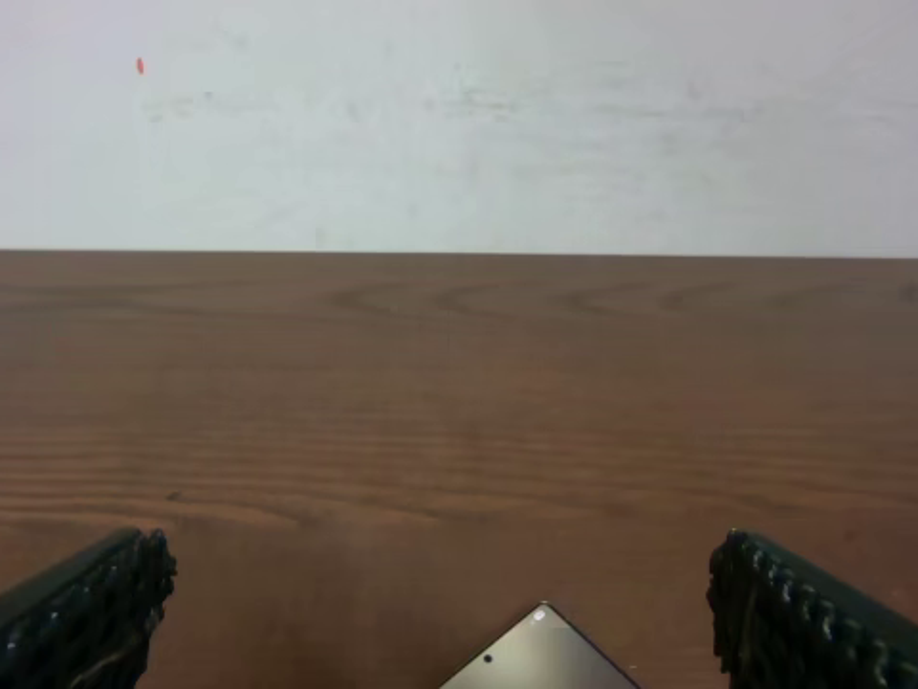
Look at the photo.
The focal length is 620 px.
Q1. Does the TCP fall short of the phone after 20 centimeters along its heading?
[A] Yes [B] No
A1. B

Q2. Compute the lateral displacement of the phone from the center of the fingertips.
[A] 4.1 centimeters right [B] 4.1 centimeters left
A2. A

